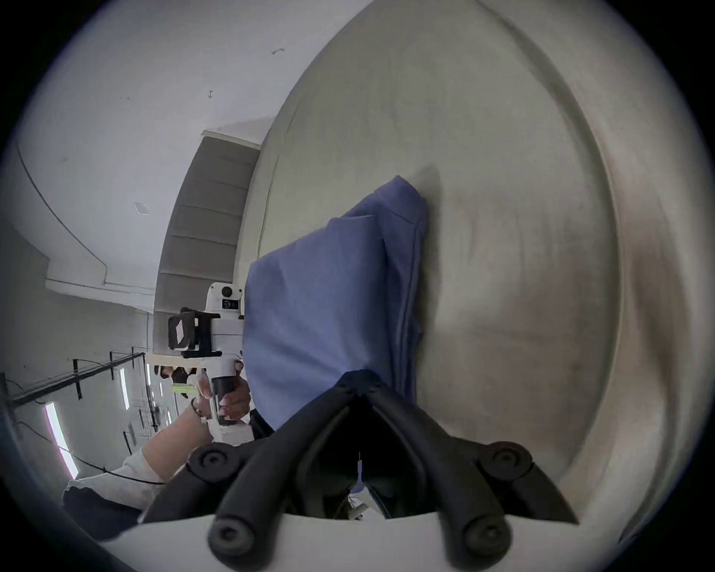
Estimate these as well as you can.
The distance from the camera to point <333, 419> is 0.07 m.
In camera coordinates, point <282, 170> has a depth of 0.38 m.
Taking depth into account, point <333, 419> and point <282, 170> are 0.45 m apart.
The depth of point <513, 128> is 0.07 m.
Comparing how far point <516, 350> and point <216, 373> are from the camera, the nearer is point <516, 350>.
